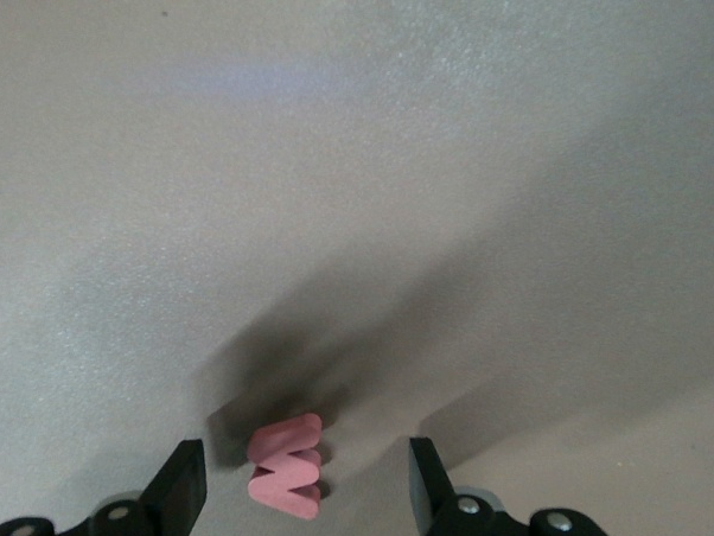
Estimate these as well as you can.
the small red toy letter z distance from camera: 14.9 cm
jaw alignment to the small red toy letter: 0.8 cm to the left, then 0.8 cm up
